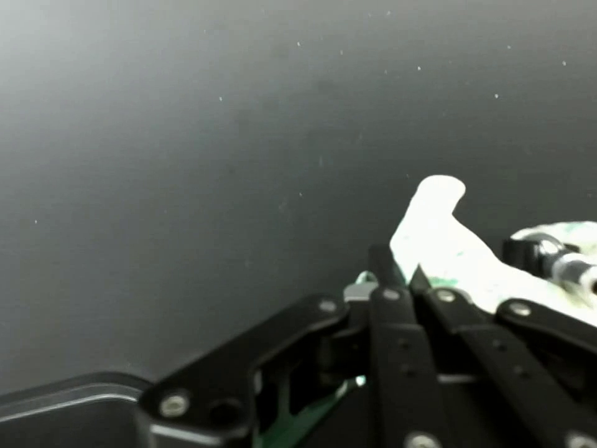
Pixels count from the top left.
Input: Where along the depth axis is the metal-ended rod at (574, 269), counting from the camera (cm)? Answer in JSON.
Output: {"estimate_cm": 16.3}
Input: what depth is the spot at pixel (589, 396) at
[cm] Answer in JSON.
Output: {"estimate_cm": 10.4}
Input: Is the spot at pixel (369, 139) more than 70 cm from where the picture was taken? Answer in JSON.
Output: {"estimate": false}
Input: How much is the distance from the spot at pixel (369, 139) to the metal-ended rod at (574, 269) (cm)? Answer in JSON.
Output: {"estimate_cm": 18.9}
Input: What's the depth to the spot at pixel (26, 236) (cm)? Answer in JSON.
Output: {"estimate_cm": 37.5}
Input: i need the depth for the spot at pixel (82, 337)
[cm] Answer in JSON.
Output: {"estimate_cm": 41.2}
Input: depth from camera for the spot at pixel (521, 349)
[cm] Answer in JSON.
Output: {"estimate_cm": 9.5}
